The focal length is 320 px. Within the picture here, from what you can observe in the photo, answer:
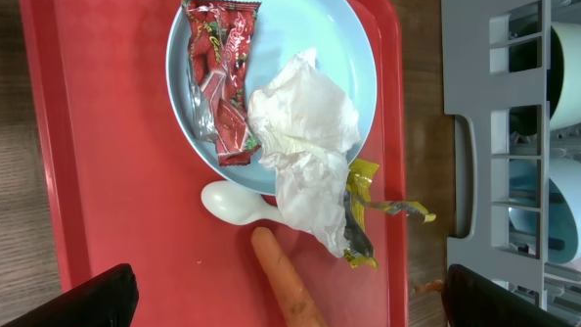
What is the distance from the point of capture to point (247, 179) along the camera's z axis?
25.4cm

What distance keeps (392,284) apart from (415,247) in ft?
0.17

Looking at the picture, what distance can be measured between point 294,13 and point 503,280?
348mm

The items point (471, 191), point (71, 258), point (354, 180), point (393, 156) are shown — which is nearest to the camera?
point (71, 258)

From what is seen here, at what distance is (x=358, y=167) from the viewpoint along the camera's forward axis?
30.3 cm

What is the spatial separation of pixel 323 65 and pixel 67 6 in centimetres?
19.2

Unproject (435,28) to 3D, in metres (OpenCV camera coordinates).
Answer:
(0.168, -0.156, 0.366)

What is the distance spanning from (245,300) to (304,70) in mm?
193

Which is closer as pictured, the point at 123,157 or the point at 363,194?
the point at 123,157

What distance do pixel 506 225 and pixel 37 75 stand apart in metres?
0.43

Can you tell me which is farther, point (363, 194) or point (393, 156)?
point (393, 156)

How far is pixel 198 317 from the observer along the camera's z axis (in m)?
0.25

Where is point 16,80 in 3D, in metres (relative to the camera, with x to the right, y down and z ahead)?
(-0.167, -0.050, 0.193)

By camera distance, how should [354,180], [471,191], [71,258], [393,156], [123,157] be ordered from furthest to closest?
[471,191]
[393,156]
[354,180]
[123,157]
[71,258]

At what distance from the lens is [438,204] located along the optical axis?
15.03 inches

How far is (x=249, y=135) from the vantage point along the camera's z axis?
0.23 metres

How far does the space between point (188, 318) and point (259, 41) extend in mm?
228

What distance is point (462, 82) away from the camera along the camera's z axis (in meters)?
0.35

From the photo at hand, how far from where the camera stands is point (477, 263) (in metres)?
0.36

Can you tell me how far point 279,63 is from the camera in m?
0.27

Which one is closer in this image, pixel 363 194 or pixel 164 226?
pixel 164 226

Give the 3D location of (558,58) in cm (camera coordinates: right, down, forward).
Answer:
(23.9, -9.4, 28.0)

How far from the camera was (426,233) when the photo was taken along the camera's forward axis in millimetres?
374
